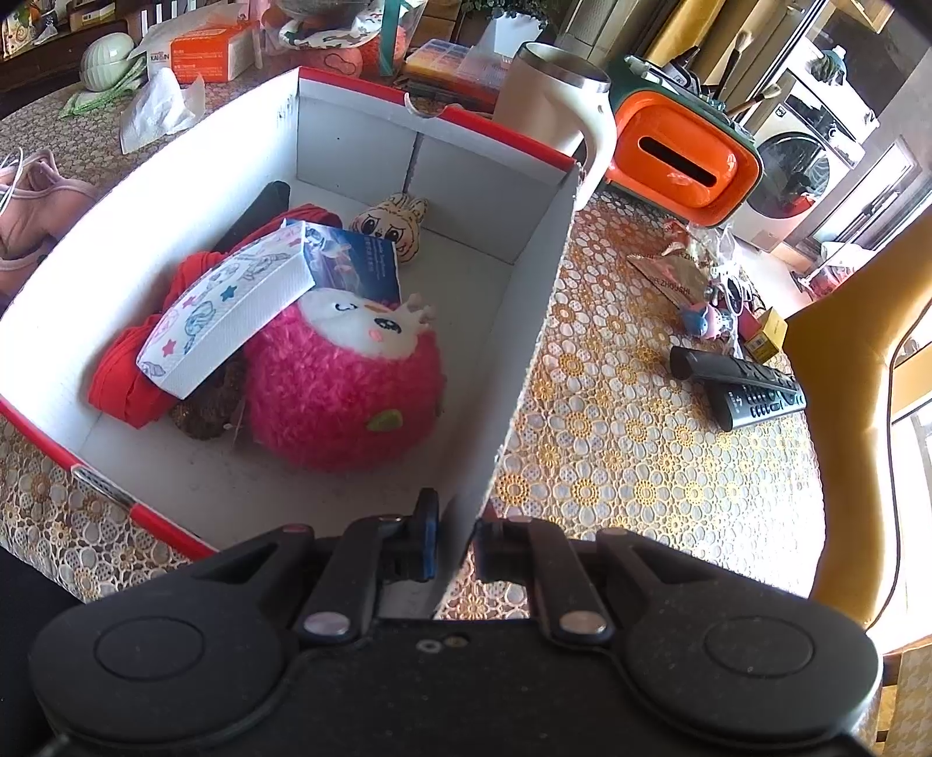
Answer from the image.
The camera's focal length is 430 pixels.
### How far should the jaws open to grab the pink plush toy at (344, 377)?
about 8.9 cm

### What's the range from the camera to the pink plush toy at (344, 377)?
about 16.4 cm

